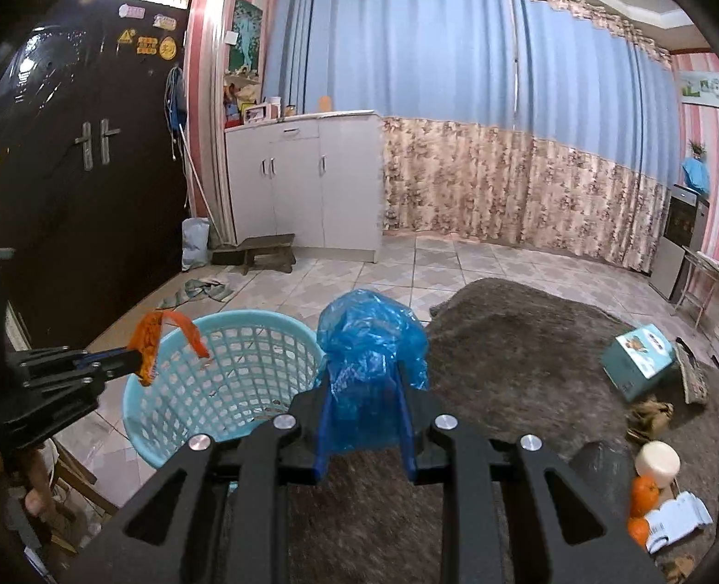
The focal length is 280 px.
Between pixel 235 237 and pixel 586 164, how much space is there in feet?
9.177

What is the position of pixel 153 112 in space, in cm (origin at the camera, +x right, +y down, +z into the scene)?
(-126.6, -110.9, 112.7)

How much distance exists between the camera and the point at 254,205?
1.712m

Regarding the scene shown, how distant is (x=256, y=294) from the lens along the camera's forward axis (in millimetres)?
1431

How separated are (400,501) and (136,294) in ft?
5.976

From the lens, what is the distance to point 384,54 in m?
1.560

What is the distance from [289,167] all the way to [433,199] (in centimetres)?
112.0

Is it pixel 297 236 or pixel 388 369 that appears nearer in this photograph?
pixel 388 369

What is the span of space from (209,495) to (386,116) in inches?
88.46

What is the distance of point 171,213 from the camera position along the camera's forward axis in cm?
153.7

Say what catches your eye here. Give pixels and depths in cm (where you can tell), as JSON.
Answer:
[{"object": "grey rug", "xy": [523, 342], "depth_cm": 30.1}, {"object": "pale patterned tile floor", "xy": [389, 278], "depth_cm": 158.6}, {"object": "dark double door", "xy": [86, 153]}, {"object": "white cabinet", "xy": [307, 181], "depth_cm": 158.4}]

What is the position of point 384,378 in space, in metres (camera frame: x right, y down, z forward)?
(0.010, 0.034, 0.108)

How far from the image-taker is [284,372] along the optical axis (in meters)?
0.397

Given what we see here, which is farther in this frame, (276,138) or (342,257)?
(342,257)

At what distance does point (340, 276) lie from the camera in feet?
5.291

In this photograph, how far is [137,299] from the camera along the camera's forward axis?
134.7 cm

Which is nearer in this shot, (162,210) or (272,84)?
(162,210)

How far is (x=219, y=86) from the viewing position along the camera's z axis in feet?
4.258
